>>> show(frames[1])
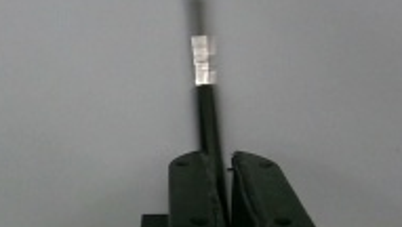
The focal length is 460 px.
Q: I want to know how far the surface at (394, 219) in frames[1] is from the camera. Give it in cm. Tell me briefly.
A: Maybe 11.1 cm.
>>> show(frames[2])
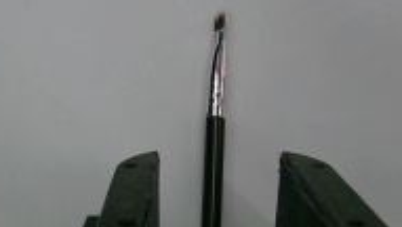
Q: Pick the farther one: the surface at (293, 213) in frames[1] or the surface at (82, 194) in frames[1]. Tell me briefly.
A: The surface at (82, 194) in frames[1] is the more distant one.
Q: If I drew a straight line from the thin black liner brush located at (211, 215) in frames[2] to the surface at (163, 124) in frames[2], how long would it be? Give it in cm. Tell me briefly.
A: That's roughly 3.2 cm.
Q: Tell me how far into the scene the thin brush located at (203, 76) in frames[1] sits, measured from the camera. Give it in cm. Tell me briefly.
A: Somewhere near 12.2 cm.
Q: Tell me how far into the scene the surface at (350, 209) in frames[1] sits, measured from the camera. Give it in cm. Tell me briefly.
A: Somewhere near 11.1 cm.
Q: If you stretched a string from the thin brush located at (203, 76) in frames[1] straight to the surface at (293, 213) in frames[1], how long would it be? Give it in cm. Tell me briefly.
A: Straight line: 5.7 cm.
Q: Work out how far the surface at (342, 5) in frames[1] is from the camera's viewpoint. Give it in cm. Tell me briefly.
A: 12.9 cm, roughly.
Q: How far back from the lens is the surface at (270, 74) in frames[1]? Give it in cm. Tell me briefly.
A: It's about 12.3 cm away.
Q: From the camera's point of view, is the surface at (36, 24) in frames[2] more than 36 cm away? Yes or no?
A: No.
